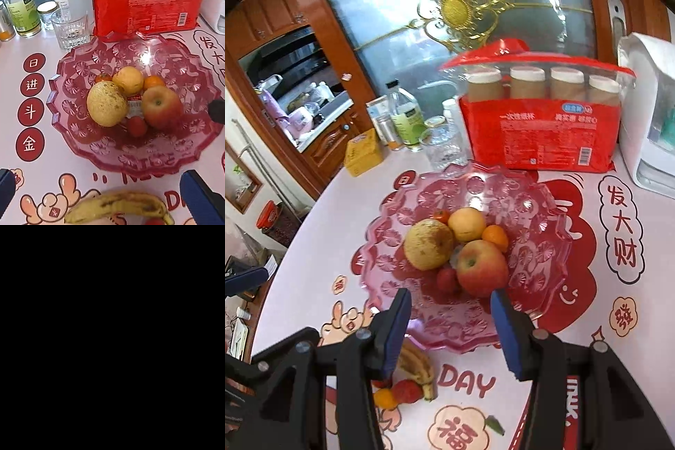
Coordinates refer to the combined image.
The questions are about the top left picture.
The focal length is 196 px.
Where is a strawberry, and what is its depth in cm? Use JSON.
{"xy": [136, 126], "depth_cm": 28.8}
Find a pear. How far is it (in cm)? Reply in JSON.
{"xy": [107, 104], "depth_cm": 27.4}
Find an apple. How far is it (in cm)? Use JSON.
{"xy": [161, 107], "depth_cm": 27.3}
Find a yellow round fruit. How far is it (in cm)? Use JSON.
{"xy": [130, 80], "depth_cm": 31.2}
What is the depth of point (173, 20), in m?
0.40
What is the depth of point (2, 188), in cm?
9.2
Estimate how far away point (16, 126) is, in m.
0.34
